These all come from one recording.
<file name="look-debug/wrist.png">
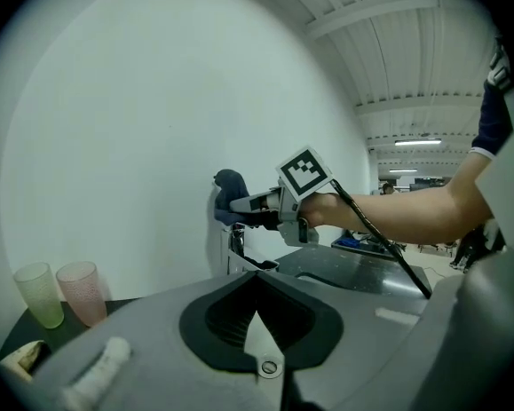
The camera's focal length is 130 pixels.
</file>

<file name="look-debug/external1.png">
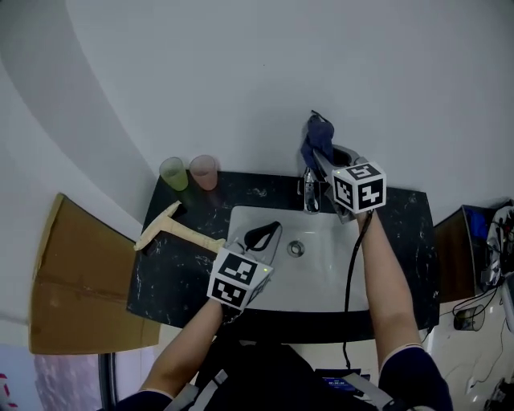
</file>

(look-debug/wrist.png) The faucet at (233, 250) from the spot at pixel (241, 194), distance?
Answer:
119 millimetres
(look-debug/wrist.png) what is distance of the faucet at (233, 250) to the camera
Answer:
272 millimetres
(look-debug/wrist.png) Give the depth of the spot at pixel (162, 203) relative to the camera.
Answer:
237 millimetres
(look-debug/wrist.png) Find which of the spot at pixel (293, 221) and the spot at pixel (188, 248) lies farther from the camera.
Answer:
The spot at pixel (188, 248)
